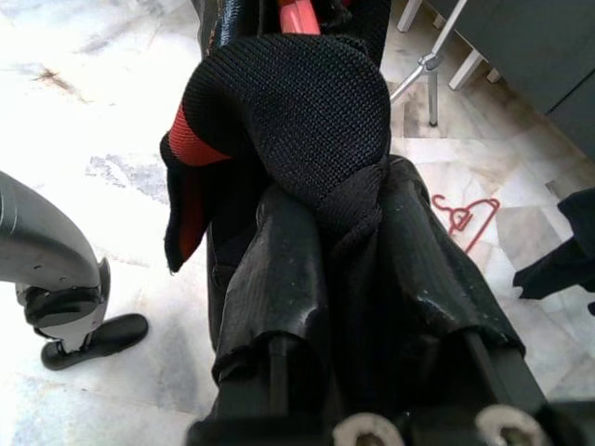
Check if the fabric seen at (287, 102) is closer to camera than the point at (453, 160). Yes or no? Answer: Yes.
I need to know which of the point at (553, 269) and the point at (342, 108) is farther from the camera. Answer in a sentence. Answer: My answer is the point at (553, 269).
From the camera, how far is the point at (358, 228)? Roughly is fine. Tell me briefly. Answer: About 0.06 meters from the camera.
